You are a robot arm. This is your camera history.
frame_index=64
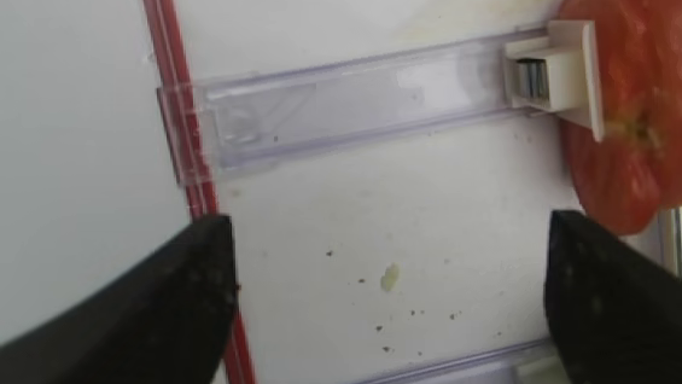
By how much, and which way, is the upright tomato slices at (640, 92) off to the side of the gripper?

right 8.1cm

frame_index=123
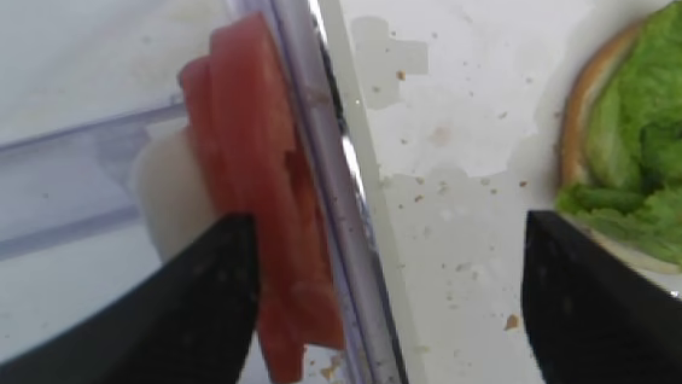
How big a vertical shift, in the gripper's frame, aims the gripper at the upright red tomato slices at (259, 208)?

up 0.6cm

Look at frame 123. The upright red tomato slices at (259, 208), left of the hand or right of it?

left

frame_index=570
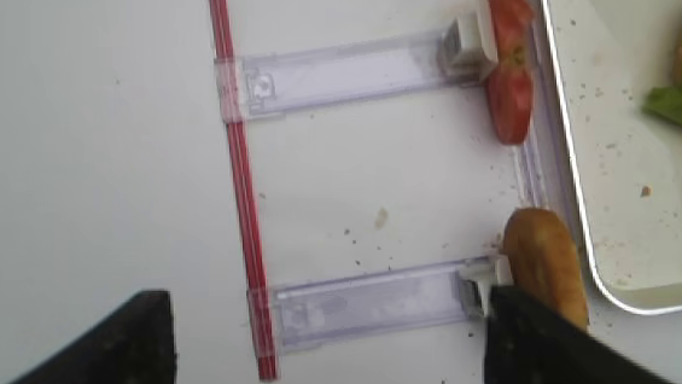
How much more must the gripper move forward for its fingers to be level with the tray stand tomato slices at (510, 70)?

19.9cm

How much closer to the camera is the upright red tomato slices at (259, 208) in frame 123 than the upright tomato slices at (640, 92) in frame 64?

6.4cm

